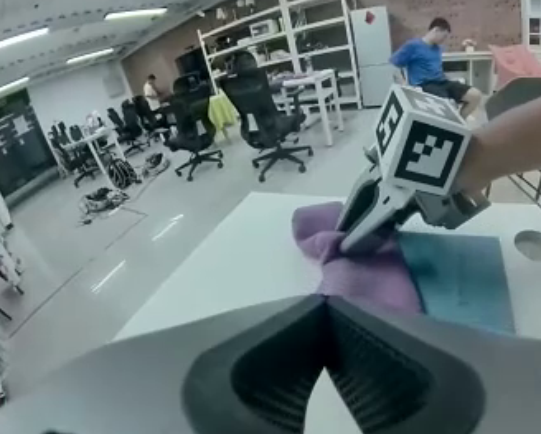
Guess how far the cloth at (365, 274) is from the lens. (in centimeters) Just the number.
26.4
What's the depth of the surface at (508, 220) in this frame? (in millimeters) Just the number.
261
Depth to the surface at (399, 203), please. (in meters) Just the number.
0.210
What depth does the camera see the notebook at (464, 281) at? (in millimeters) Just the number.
228
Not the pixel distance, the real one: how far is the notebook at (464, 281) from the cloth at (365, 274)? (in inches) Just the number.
4.6
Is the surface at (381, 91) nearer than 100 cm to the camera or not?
no
